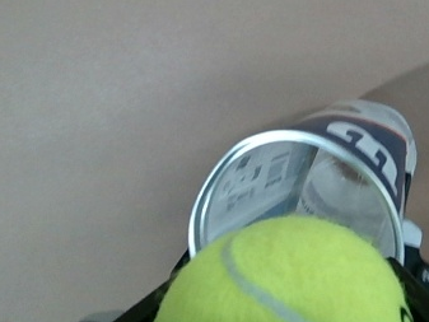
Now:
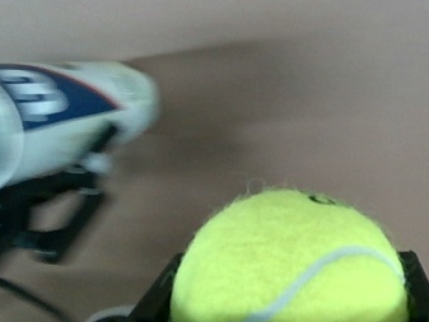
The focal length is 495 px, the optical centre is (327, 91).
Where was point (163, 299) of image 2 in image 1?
on the gripper
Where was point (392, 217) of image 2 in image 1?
out of view
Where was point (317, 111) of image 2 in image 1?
out of view
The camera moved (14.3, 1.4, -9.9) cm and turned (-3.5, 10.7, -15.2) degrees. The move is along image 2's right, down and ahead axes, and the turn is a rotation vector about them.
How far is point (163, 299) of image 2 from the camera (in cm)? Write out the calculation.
Match in image 1: it moves with the camera, so can't triangulate
Depth by eye ≈ 12.8 cm
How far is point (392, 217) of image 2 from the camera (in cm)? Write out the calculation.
Match in image 1: out of view, so can't triangulate
Depth by eye ≈ 48.8 cm
